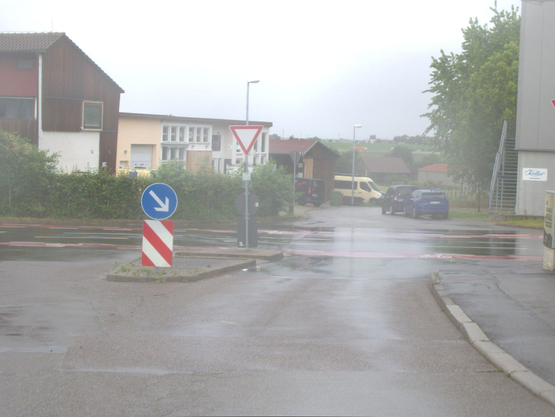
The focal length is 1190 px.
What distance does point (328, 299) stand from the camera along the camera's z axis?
52.3 ft

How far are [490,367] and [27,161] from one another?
39372 millimetres

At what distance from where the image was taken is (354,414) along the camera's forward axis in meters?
8.07

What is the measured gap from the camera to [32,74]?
57.6 metres

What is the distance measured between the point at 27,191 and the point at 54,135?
912 cm

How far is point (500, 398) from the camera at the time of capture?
883 centimetres

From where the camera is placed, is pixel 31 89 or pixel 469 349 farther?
pixel 31 89

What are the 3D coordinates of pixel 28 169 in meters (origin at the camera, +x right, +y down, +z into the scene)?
(-10.02, -1.58, 47.83)

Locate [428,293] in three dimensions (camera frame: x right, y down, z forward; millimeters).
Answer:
(2249, 1249, 17700)

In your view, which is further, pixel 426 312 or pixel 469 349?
pixel 426 312

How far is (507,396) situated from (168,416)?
2646 mm

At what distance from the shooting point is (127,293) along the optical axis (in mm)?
16518

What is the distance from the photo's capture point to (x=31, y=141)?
48.3 metres

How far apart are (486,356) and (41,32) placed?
49.5 m

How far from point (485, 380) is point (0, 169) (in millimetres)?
40524

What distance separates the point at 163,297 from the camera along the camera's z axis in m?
15.9

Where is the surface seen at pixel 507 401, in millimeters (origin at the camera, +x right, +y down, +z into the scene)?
(1690, 1407, 8758)

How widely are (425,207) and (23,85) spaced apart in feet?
69.6

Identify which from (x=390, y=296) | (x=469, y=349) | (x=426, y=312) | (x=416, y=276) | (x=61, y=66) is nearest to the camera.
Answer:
(x=469, y=349)

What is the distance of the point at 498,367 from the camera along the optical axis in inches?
414

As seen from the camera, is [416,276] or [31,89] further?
[31,89]

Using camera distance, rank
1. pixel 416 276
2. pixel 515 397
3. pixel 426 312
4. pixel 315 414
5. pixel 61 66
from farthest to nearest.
1. pixel 61 66
2. pixel 416 276
3. pixel 426 312
4. pixel 515 397
5. pixel 315 414

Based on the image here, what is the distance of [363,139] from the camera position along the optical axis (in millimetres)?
28714
